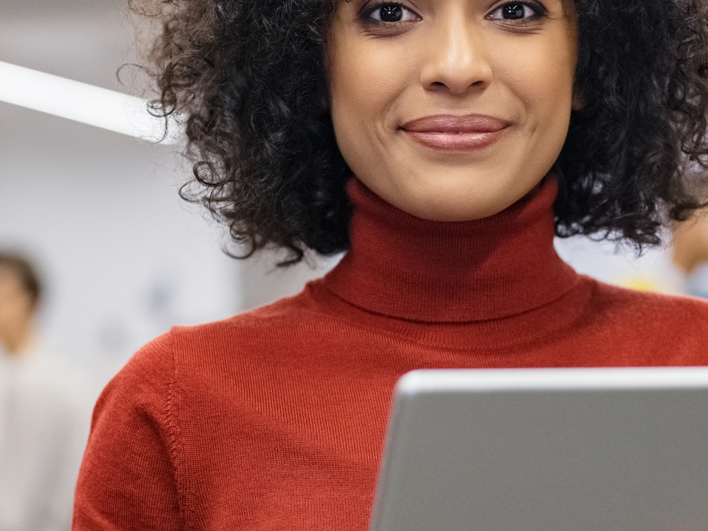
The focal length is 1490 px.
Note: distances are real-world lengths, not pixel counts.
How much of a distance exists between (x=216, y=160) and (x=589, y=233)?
0.33 meters

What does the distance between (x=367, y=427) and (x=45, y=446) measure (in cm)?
324

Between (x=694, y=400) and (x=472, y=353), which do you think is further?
(x=472, y=353)

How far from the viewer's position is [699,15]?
1207 mm

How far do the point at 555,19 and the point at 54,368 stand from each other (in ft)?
11.1

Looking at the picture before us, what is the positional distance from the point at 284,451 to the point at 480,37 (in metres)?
0.31

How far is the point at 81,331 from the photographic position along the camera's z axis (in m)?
10.1

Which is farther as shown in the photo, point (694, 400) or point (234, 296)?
point (234, 296)

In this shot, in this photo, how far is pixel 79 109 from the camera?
9363 mm

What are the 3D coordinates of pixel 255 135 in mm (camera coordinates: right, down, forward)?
(-80, -106, 1213)

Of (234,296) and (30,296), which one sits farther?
(234,296)

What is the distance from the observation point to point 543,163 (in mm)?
1051

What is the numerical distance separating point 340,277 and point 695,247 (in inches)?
126

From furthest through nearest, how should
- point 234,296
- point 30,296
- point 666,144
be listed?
point 234,296 → point 30,296 → point 666,144

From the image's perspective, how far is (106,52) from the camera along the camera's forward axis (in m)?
9.66

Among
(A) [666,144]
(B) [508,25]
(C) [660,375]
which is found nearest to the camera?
(C) [660,375]

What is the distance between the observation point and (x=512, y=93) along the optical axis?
3.30 feet

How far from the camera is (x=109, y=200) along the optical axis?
33.3 ft

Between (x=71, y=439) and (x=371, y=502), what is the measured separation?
3.26 metres

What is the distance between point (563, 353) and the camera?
106 centimetres

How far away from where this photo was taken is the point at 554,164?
118cm

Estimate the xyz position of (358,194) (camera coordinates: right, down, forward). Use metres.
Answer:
(0.00, -0.05, 1.10)

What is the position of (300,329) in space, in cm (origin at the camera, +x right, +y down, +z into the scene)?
(-4, 5, 107)
